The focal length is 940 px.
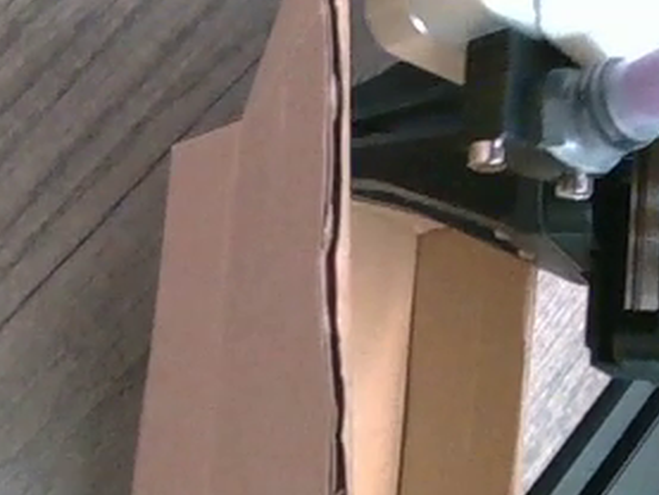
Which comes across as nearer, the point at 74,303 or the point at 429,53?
the point at 429,53

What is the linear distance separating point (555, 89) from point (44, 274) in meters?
0.211

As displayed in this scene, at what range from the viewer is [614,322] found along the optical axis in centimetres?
17.7

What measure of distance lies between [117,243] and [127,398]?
5.0 cm

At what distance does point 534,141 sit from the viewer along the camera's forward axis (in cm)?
12.6

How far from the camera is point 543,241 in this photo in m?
0.182

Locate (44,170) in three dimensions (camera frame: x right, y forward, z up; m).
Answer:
(-0.090, 0.296, 0.024)

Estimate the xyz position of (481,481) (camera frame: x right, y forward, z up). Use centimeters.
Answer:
(4.4, 26.8, -6.8)

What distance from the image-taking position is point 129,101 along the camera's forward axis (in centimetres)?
30.4

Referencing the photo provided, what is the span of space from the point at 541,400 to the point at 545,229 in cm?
18.0

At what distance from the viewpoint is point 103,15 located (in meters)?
0.303

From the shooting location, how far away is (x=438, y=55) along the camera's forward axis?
0.136 metres

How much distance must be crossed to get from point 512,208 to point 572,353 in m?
0.181

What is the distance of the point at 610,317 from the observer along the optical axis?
0.179m

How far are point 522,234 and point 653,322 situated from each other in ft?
0.096

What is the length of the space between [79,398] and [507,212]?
0.171 m

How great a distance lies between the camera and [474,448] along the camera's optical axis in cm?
26.9

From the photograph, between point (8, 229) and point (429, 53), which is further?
point (8, 229)

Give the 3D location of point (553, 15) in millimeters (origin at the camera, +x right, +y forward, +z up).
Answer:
(29, 122, 30)

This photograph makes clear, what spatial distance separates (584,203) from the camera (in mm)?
177
